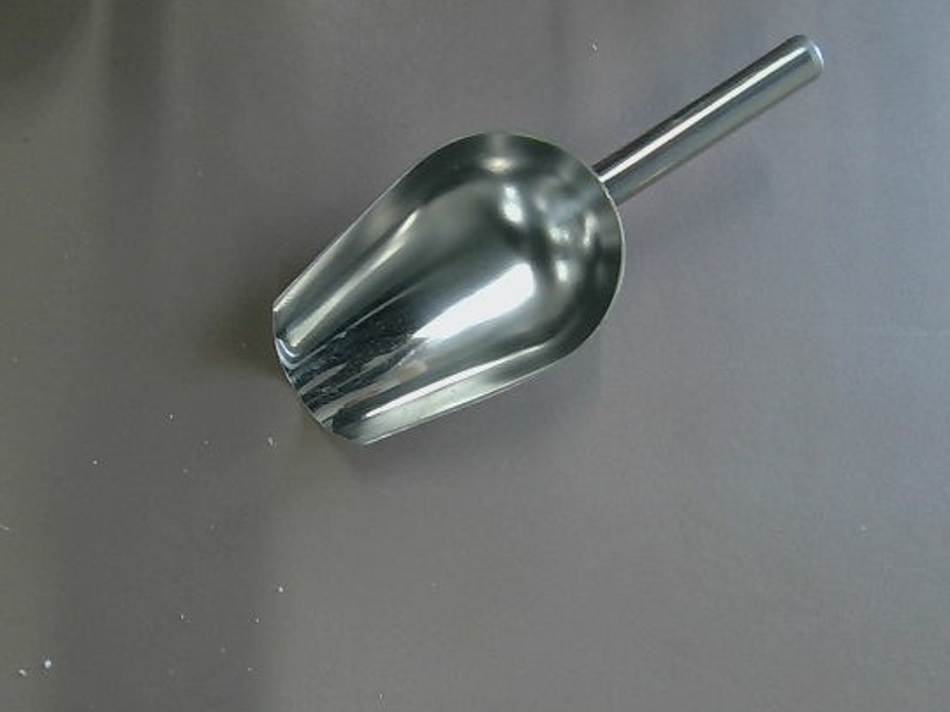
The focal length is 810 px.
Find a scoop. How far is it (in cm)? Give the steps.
Position in the image: (481, 269)
Opposite edges: (486, 134), (615, 294)
Apparent size = sqrt((615 - 486)**2 + (294 - 134)**2) = 206 px
Actual size ~ 7.9 cm
Depth = focal length * actual size / apparent size = 810 * 7.9 / 206 = 31.1 cm
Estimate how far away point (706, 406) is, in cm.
35.0
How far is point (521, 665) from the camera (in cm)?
34.2
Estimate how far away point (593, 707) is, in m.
0.341
